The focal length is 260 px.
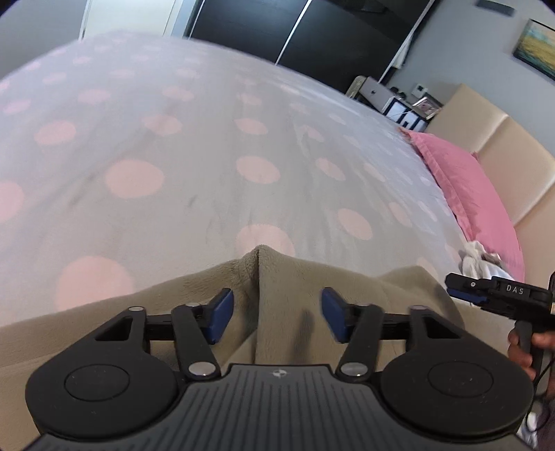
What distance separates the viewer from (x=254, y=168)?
390 millimetres

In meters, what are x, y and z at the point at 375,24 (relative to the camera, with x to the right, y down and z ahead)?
(0.805, -1.737, 1.559)

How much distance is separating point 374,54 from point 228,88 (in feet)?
6.314

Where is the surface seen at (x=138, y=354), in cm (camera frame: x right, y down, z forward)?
(-4.1, 3.5, 6.1)

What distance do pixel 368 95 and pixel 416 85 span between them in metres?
0.513

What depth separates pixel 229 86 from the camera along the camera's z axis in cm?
59.2

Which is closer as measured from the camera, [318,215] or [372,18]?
[318,215]

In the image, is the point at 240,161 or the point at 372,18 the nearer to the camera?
the point at 240,161

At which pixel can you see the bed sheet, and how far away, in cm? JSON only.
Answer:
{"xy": [207, 156], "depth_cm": 36.2}

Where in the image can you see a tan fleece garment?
(295,277)

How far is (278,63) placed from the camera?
182.8 centimetres

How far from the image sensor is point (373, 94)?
1.572 metres

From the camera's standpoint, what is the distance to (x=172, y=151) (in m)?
0.335

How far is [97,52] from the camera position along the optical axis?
0.490m

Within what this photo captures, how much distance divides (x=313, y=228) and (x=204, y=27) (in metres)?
2.073

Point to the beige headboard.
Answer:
(513,146)

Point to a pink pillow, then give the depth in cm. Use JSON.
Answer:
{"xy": [468, 187], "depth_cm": 78.5}

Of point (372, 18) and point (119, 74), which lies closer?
point (119, 74)

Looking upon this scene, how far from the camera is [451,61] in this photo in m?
1.312

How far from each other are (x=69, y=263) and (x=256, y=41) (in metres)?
2.146

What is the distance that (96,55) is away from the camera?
1.562ft
